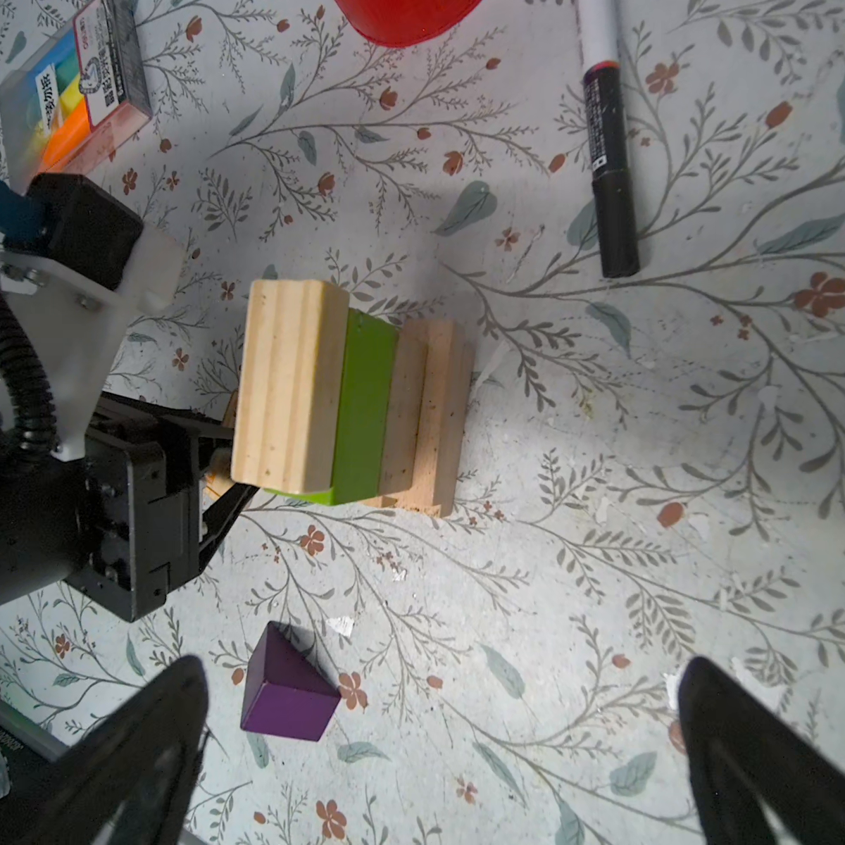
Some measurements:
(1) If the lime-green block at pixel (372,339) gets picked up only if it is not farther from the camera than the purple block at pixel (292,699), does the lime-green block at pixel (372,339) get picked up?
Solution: yes
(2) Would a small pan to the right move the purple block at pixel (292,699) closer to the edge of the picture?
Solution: yes
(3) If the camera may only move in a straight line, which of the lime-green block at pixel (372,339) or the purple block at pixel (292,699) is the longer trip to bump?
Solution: the purple block
